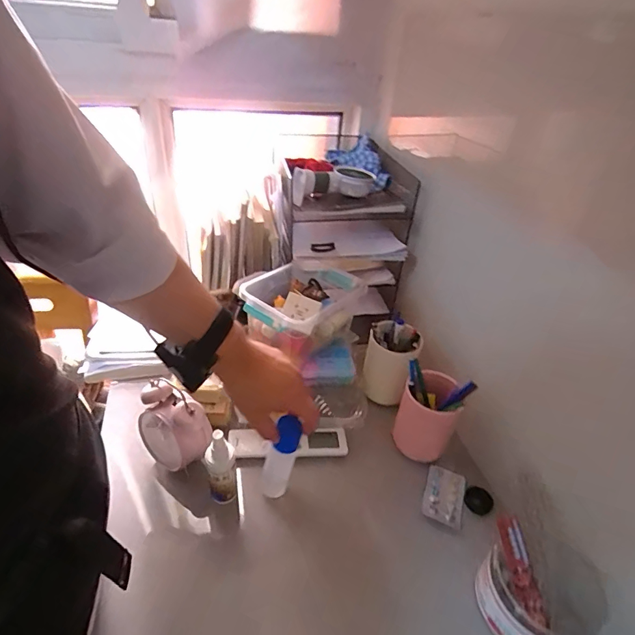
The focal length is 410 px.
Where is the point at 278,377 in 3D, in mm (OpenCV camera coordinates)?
(-47, 71, 480)

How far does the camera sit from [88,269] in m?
0.357

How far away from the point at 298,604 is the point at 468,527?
0.833 ft

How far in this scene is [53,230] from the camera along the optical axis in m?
0.334

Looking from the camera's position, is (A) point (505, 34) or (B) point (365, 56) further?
(B) point (365, 56)

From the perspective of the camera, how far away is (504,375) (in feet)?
2.629

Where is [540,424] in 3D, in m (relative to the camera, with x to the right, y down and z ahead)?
(0.431, 0.206, 0.802)

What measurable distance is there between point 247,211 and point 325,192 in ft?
0.497

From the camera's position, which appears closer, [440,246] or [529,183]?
[440,246]

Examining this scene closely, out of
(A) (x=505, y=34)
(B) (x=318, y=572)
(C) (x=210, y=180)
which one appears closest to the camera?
(B) (x=318, y=572)

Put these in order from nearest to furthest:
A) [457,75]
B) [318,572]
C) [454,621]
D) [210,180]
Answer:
[454,621], [318,572], [457,75], [210,180]

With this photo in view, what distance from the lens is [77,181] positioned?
0.313m

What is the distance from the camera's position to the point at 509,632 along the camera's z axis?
464 mm

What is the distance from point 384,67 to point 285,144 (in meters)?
0.320

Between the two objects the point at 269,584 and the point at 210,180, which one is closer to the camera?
the point at 269,584

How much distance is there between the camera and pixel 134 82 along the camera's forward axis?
77.2 cm

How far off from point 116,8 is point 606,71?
93.4cm

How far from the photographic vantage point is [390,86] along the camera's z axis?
0.999m

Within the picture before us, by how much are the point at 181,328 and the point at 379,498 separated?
0.400 metres

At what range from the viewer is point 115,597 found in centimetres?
48.3

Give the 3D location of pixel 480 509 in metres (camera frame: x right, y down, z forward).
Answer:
(0.241, 0.284, 0.613)

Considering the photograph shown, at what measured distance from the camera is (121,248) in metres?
0.356

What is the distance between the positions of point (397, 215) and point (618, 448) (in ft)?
1.890
